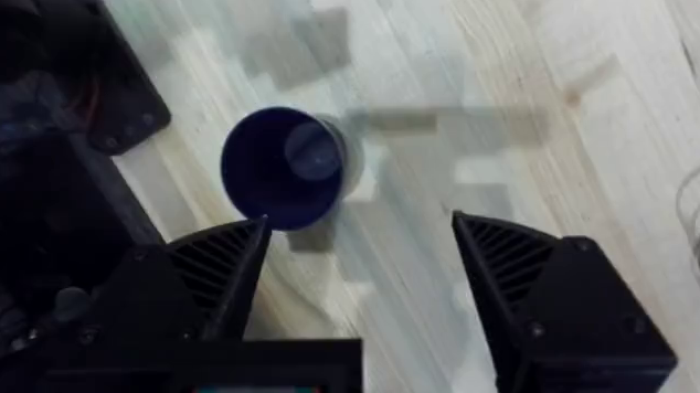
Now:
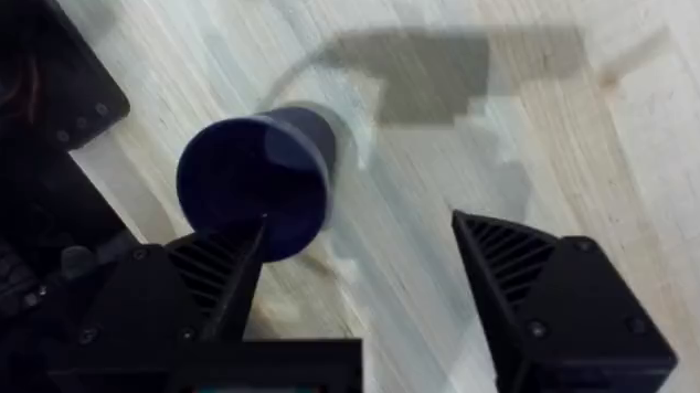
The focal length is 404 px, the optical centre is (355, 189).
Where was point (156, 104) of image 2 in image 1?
[194, 116]
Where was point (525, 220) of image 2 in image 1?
[515, 220]
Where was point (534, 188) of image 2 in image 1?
[517, 190]
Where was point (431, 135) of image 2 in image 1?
[427, 143]
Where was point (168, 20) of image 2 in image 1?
[211, 47]
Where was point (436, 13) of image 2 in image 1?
[430, 44]
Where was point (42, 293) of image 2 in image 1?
[31, 336]
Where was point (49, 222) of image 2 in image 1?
[48, 262]
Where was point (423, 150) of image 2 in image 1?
[420, 157]
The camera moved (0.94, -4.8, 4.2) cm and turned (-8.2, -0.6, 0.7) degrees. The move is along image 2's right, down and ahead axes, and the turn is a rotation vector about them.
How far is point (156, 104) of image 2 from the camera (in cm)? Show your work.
Match in image 1: (194, 116)
Lens distortion: small
Without the rotation = (194, 116) rotated by (8.2, 0.6, -0.7) degrees = (192, 57)
Disparity in y = 57 - 104 = -47 px
Pixels from centre = 57 - 189 = -132 px
Depth = (focal length · move down - pixels from centre · move ahead) / disparity = (404 · (-4.8) - (-132) · 4.2) / (-47) = (-1939.2 - (-554.4)) / (-47) = -1384.8 / (-47) = 29.5 cm
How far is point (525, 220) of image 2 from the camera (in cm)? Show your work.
Match in image 1: (515, 220)
Lens distortion: small
Without the rotation = (515, 220) rotated by (8.2, 0.6, -0.7) degrees = (520, 160)
Disparity in y = 160 - 220 = -60 px
Pixels from centre = 160 - 189 = -29 px
Depth = (focal length · move down - pixels from centre · move ahead) / disparity = (404 · (-4.8) - (-29) · 4.2) / (-60) = (-1939.2 - (-121.8)) / (-60) = -1817.4 / (-60) = 30.3 cm
